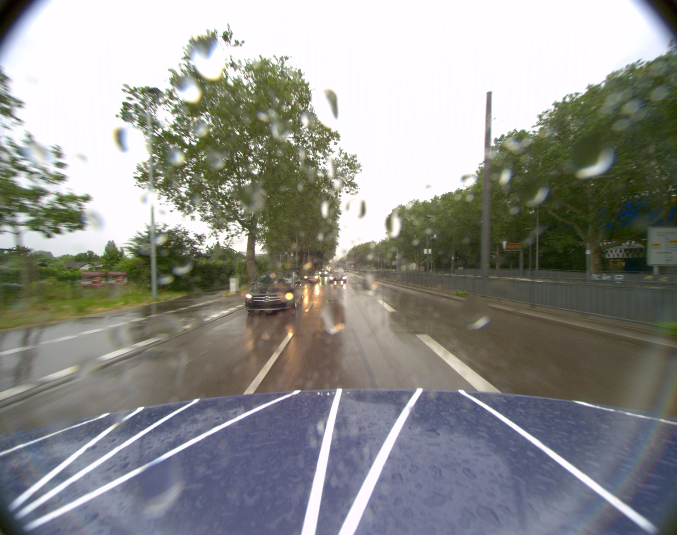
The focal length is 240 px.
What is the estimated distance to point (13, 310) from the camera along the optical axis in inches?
337

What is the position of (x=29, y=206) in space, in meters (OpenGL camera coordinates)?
(-10.40, 2.12, -7.96)

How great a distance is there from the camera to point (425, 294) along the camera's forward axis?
13530 mm

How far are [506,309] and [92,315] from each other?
1412cm

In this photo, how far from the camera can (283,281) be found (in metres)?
10.6

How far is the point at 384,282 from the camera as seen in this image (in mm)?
23676

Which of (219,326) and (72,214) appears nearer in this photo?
(219,326)

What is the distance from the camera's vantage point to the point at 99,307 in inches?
368

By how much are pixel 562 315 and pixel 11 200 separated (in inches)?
598

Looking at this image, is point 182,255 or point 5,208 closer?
point 5,208

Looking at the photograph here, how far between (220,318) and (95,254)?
64.8 meters

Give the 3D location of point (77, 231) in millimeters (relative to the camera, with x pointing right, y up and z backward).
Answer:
(-9011, 1336, -8167)

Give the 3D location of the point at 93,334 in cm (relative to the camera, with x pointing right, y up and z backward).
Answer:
(-636, -167, -614)

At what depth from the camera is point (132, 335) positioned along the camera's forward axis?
6156 millimetres

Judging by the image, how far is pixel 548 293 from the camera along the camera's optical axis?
672 cm

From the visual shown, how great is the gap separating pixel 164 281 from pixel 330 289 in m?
11.7

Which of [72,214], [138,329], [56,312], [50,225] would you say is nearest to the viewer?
[138,329]

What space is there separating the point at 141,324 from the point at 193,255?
46.5 feet

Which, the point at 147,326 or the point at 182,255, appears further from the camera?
the point at 182,255

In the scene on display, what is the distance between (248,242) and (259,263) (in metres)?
2.01

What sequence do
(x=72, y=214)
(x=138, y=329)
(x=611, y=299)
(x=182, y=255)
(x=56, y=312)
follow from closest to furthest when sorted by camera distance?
(x=611, y=299) < (x=138, y=329) < (x=56, y=312) < (x=72, y=214) < (x=182, y=255)

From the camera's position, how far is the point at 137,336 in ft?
20.1

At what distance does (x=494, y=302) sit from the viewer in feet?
29.2
